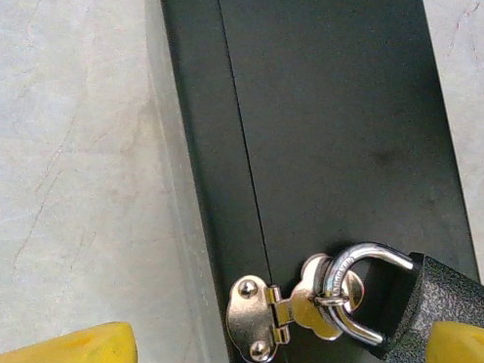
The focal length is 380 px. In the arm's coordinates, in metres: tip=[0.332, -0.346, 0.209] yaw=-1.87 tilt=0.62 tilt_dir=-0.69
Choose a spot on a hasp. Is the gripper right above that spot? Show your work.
Hasp: pixel (255, 318)
Going straight down, the gripper lands at: (271, 332)
Offset right in the picture ~ -0.004 m
Offset up in the picture ~ 0.004 m
Picture right, in the arm's axes = (cos(yaw), sin(yaw)) = (cos(-1.87), sin(-1.87)) = (-0.295, -0.956)
Picture up, in the arm's axes = (-sin(yaw), cos(yaw)) = (0.956, -0.295)
Move = offset right * picture right + offset up * picture up = -0.004 * (-0.295, -0.956) + 0.004 * (0.956, -0.295) = (0.005, 0.003) m
Goal = tip + move = (0.332, -0.346) + (0.005, 0.003) = (0.337, -0.343) m
Distance to move = sqrt(0.005**2 + 0.003**2) = 0.006 m
Lined up (within 0.02 m)? 0.006 < 0.02, so yes
